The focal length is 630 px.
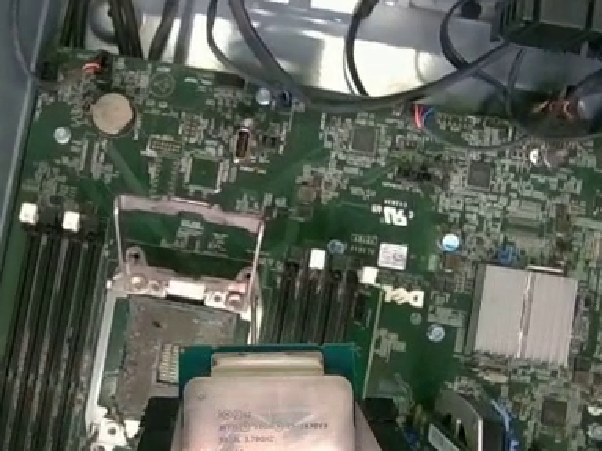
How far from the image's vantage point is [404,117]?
308 millimetres

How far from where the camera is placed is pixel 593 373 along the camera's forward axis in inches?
12.38

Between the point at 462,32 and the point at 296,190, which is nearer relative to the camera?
the point at 296,190

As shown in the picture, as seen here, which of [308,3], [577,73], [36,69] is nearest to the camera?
[308,3]

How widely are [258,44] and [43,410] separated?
19.8cm

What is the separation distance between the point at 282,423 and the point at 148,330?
0.503ft

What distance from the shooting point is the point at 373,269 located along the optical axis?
0.284 meters

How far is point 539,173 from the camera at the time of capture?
12.36 inches

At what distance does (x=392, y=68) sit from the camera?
1.049 ft

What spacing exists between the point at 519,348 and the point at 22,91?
0.858ft

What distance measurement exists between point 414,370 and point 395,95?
0.131 meters

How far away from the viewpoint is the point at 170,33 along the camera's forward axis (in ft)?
1.025

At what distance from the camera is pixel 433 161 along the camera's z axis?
1.015 ft

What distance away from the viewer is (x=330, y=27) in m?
0.316

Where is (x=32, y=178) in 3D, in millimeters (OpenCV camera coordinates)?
(-131, -23, 292)

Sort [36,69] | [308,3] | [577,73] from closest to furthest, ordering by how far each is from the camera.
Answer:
[308,3]
[36,69]
[577,73]

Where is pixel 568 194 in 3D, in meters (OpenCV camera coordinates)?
(0.128, -0.016, 0.315)

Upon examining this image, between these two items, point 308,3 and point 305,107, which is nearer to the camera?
point 308,3

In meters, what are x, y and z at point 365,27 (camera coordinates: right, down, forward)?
(0.033, -0.101, 0.318)

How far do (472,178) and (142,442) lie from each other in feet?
0.739

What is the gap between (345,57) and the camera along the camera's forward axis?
0.316 m

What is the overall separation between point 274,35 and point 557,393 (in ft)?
0.728

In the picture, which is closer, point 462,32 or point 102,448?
point 102,448
